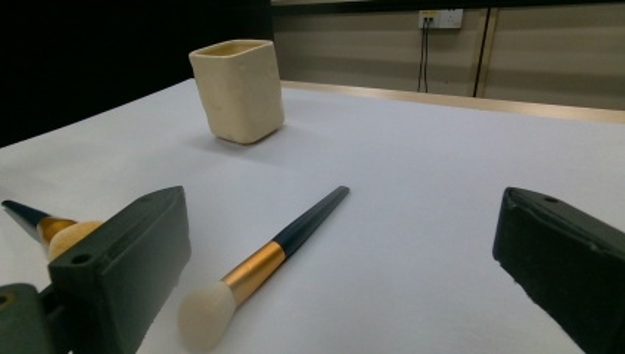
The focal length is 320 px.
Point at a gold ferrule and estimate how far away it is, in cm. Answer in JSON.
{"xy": [248, 276], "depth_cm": 20.3}
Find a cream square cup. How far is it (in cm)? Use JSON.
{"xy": [233, 64], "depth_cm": 33.9}
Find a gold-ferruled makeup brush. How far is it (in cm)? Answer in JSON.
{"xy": [210, 306], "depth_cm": 17.8}
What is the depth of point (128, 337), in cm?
6.5
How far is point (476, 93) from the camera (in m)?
1.387
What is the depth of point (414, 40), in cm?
138.6
